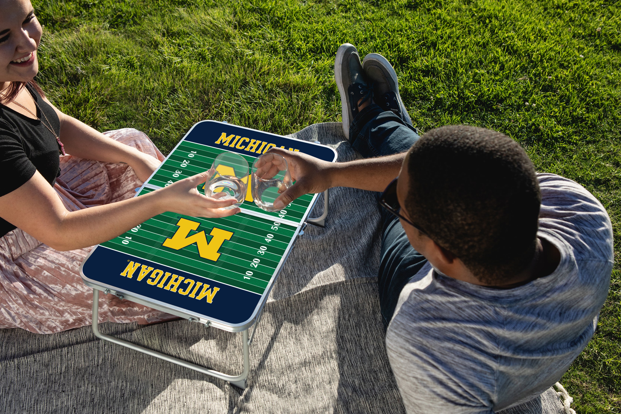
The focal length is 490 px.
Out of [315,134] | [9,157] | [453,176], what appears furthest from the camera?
[315,134]

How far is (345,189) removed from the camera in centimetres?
383

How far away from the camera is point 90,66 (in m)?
5.01

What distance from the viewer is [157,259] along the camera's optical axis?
266 cm

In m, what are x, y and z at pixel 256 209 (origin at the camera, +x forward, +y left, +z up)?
(2.90, 0.32, -0.02)

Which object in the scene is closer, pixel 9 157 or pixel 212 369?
pixel 9 157

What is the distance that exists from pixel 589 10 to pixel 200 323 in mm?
5466

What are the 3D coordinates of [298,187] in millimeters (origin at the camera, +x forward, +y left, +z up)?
(2707, 66, 106)

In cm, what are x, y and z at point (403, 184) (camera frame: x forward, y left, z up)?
(192, -36, 9)

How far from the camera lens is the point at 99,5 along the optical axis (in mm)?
5679

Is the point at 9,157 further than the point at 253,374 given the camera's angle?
No

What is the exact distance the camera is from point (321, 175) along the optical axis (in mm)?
2868

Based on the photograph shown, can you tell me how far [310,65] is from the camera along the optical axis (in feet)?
16.8

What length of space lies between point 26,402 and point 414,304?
2.26m

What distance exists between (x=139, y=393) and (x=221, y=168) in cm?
135

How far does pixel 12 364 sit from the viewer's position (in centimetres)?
289

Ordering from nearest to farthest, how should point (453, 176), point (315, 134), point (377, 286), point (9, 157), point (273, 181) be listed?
point (453, 176)
point (9, 157)
point (273, 181)
point (377, 286)
point (315, 134)

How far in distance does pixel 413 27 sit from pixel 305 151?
9.67ft

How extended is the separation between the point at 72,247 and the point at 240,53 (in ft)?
10.7

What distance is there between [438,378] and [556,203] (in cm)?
101

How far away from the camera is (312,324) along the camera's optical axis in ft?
10.3

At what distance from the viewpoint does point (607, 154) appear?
437 cm

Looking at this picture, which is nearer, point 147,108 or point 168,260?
point 168,260
